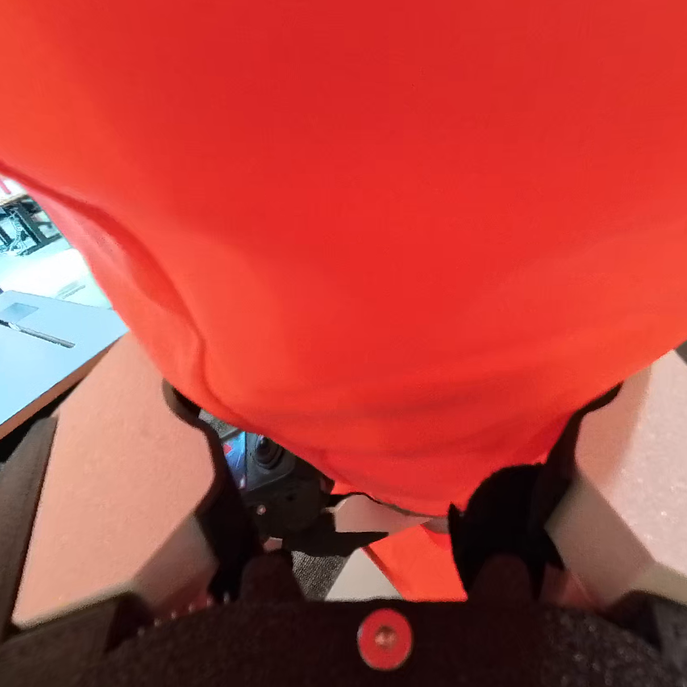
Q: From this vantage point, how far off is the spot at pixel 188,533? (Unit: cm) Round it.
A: Looks like 7 cm.
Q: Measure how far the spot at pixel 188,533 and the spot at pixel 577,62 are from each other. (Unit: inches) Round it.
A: They're about 3 in apart.
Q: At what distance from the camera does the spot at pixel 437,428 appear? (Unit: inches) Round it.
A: Approximately 3 in.
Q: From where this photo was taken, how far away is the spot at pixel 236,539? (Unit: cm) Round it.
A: The spot at pixel 236,539 sits about 8 cm away.
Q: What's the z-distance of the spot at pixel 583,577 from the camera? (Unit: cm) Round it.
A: 7 cm from the camera.
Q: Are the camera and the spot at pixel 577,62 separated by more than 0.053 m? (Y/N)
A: N
